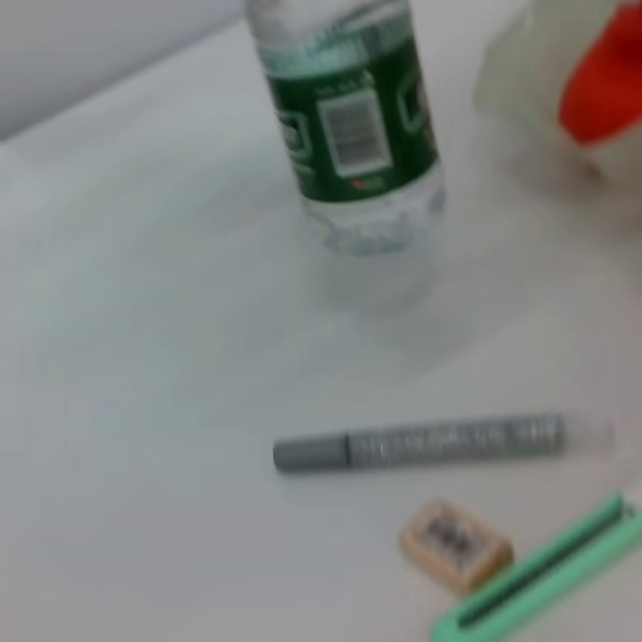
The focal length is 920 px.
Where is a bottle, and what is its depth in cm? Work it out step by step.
Pixel: (343, 96)
Opposite edges: (272, 97), (421, 68)
Apparent size = sqrt((421 - 272)^2 + (97 - 68)^2) = 152 px
Actual size ≈ 6.2 cm
Distance = focal length * actual size / apparent size = 920 * 6.2 / 152 = 37.5 cm
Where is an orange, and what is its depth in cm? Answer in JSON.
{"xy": [616, 64], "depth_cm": 45.9}
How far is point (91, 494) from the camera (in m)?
0.419
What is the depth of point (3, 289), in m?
0.624
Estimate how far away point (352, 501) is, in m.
0.361
